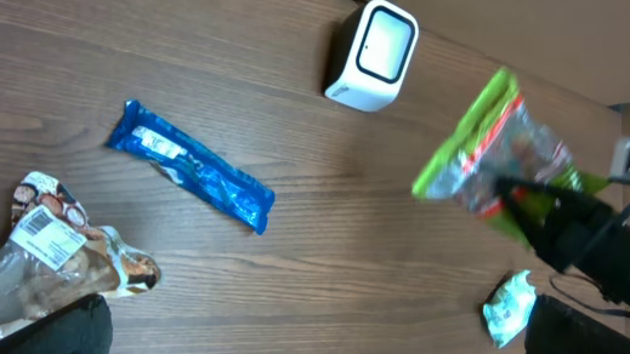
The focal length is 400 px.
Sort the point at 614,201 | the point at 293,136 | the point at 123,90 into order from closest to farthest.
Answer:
the point at 123,90
the point at 293,136
the point at 614,201

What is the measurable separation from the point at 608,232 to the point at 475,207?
11.6cm

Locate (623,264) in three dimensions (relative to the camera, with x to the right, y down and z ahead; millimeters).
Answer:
(259, 74, 329)

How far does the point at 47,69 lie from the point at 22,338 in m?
0.41

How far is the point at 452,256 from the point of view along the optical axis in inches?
25.34

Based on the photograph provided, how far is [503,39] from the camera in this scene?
0.66 metres

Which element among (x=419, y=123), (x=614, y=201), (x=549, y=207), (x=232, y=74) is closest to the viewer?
(x=549, y=207)

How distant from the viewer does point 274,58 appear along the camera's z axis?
0.51 m

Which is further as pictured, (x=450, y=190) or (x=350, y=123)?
(x=350, y=123)

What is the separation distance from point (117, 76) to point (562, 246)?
1.536ft

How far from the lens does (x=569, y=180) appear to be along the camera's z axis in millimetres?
385

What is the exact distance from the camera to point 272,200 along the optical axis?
1.571 feet

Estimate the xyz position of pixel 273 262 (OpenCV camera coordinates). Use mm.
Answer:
(-52, 107, 492)

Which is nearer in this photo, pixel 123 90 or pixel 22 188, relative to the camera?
pixel 22 188

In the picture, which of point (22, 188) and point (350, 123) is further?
point (350, 123)

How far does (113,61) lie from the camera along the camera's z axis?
0.42m

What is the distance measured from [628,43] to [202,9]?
0.68 metres

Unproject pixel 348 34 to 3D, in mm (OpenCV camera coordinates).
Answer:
(44, -186, 513)

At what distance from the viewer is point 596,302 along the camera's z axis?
850mm

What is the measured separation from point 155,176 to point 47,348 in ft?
1.27

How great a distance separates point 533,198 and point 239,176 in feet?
1.01

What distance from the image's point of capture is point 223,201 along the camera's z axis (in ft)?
1.44

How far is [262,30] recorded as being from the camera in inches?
19.97
